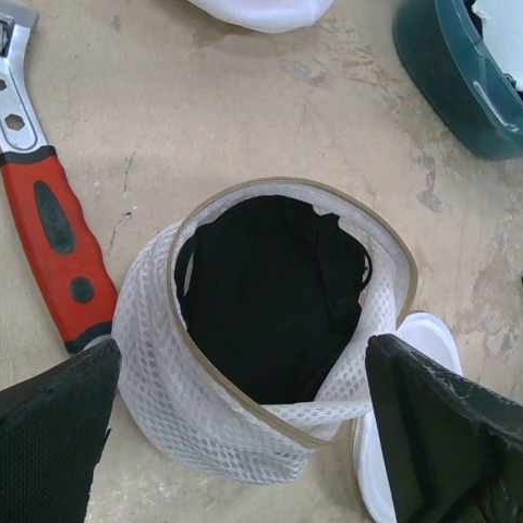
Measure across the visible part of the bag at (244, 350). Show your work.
Real size: about 15.4 cm
Edges: (199, 470), (310, 180)
Apparent size = sqrt((310 - 199)^2 + (470 - 180)^2) = 311 px
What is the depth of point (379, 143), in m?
0.415
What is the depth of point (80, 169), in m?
0.268
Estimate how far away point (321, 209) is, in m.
0.262
